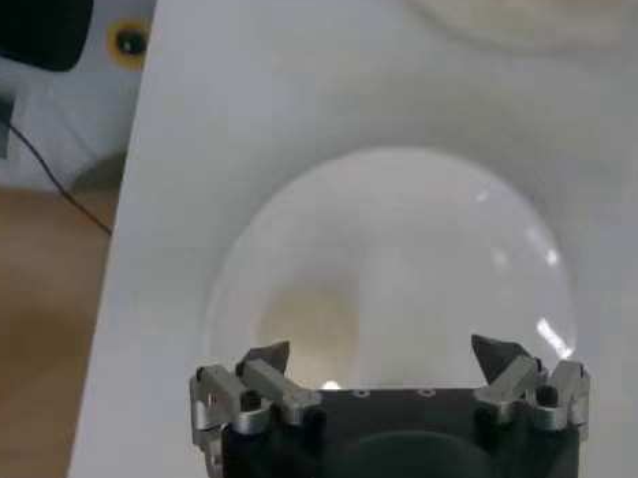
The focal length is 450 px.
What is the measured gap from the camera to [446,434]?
0.136 m

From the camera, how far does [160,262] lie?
362 mm

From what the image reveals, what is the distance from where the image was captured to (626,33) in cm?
40.1

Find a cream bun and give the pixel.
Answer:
(309, 327)

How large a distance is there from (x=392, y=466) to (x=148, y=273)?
28.4 cm

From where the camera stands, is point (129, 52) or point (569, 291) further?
point (129, 52)

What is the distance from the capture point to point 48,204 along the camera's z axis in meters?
1.038

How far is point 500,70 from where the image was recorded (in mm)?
389

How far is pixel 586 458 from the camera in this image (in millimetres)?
405

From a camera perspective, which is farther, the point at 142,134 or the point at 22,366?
the point at 22,366

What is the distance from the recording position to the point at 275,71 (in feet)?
1.211

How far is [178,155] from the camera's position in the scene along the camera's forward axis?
0.362 metres

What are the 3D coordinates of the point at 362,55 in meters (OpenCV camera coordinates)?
(0.037, -0.154, 0.376)

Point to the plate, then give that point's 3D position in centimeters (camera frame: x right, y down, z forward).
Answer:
(470, 230), at (13.1, -0.8, 37.9)

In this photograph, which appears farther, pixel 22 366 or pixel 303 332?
pixel 22 366

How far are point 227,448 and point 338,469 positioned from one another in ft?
0.128

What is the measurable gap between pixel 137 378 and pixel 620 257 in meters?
0.442

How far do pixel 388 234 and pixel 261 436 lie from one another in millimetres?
251

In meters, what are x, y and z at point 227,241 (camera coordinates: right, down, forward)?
(-0.072, 0.002, 0.368)
